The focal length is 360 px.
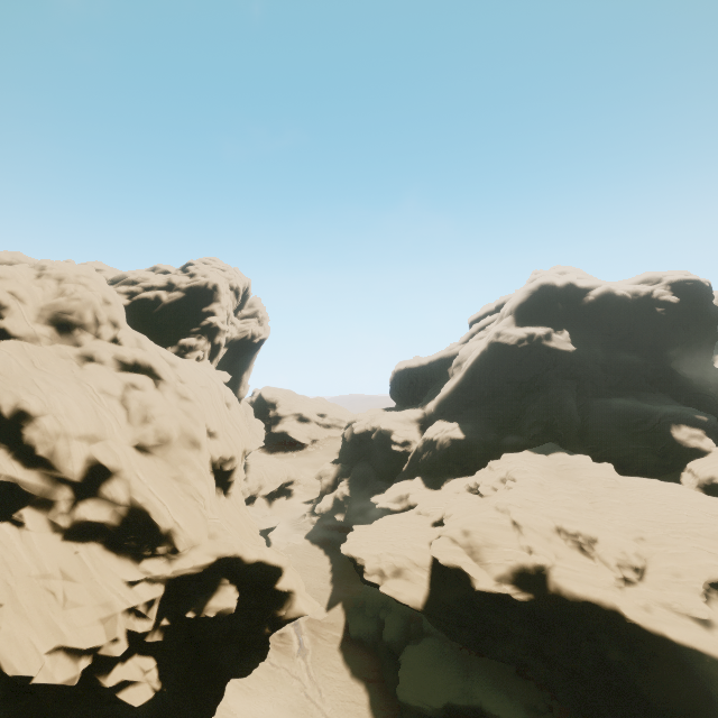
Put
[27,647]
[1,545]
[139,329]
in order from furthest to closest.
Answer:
1. [139,329]
2. [1,545]
3. [27,647]

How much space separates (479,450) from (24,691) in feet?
168

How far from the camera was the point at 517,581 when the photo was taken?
28.1 m

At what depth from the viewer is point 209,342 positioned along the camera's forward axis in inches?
1953

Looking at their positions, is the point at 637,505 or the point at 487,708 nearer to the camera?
the point at 487,708

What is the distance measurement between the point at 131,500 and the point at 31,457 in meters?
6.27

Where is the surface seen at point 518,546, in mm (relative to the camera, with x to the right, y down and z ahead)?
(13366, 15711, 30016)

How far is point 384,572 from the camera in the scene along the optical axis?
106ft

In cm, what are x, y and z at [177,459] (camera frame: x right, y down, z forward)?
(-1342, 744, 2659)

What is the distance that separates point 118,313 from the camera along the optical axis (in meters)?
34.8

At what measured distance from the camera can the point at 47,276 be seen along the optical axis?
34.2 m

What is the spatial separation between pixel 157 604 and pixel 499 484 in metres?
34.6

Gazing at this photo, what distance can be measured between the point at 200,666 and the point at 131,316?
38.8 m

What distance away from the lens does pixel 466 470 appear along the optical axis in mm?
54938

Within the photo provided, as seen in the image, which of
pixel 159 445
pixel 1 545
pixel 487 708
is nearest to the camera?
pixel 1 545

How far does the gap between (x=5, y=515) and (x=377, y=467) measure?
56.4m

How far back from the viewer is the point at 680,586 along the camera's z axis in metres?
26.2

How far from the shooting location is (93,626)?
58.9 feet

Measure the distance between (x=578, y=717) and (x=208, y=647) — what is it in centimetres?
2939

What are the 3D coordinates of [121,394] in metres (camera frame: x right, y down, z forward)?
(-18.70, 2.79, 28.30)

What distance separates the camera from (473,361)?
66.7m

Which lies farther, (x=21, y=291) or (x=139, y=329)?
(x=139, y=329)

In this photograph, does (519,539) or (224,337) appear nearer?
(519,539)
